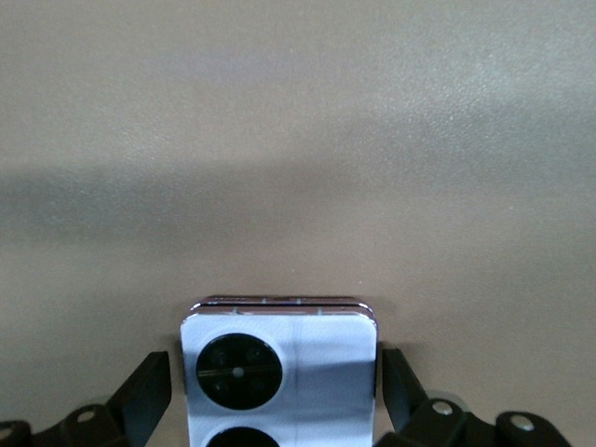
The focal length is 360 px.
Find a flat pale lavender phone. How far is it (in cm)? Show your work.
Pixel: (280, 372)
Endpoints: (185, 371), (374, 371)
Span in pixels = 374 − 185 = 189 px
True span ≈ 6.9 cm
Depth = focal length × true span / span in pixels = 360 × 6.9 / 189 = 13.1 cm
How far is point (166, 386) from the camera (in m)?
0.144
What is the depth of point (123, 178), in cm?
13.4
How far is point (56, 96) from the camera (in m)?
0.128
